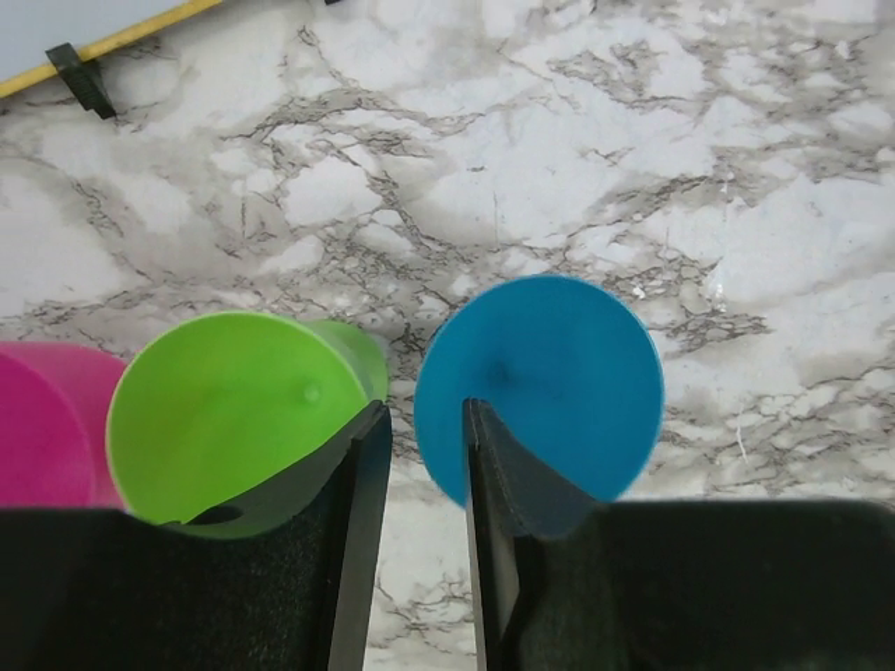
Input: Is the blue cup leftwards compared to the claw? True or false?
Output: False
Input: What distance separates the blue cup from the camera?
Output: 184 mm
